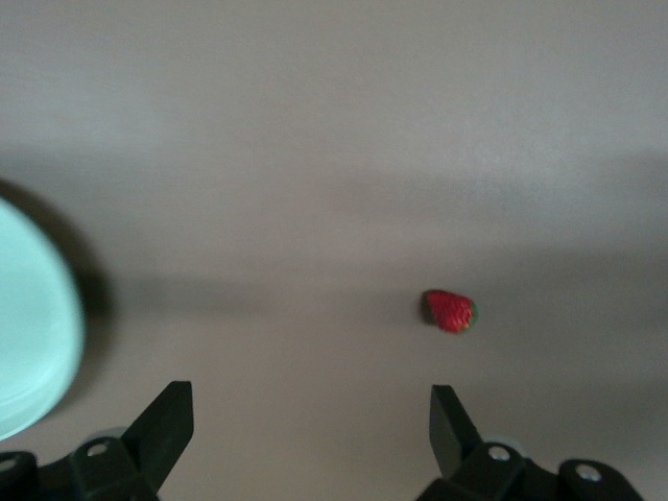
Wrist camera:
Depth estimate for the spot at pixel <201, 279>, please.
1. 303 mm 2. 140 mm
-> 1
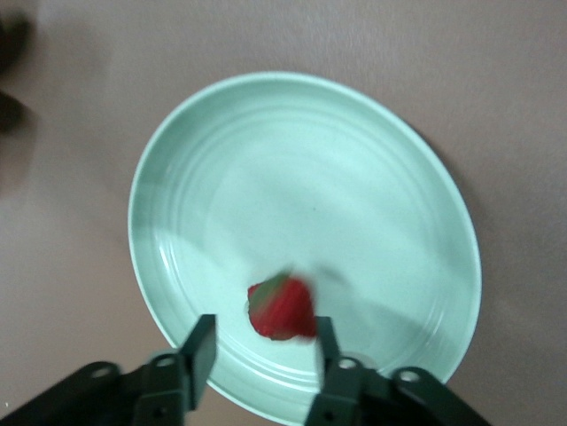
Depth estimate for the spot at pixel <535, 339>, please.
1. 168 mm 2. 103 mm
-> 1
